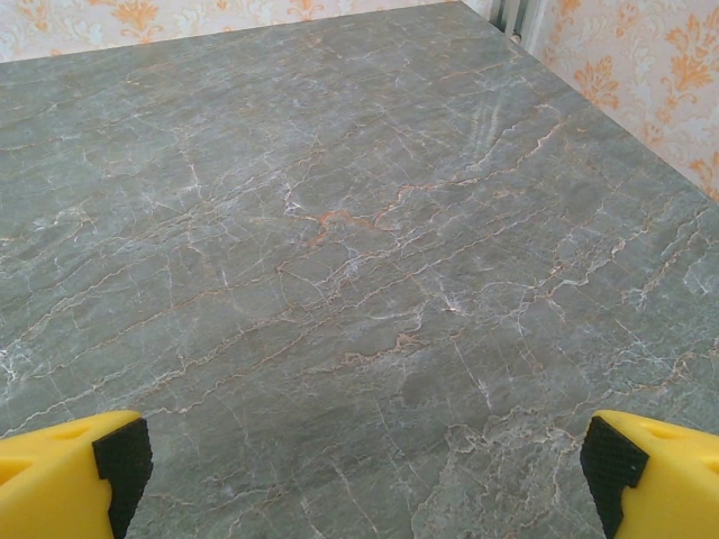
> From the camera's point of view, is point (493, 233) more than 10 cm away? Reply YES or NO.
YES.
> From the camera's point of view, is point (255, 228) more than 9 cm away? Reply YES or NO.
YES.
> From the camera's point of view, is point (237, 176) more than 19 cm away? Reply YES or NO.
YES.
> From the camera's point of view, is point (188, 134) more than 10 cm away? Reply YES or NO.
YES.
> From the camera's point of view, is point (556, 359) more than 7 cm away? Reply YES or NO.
YES.
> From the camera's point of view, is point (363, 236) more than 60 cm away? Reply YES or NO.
NO.
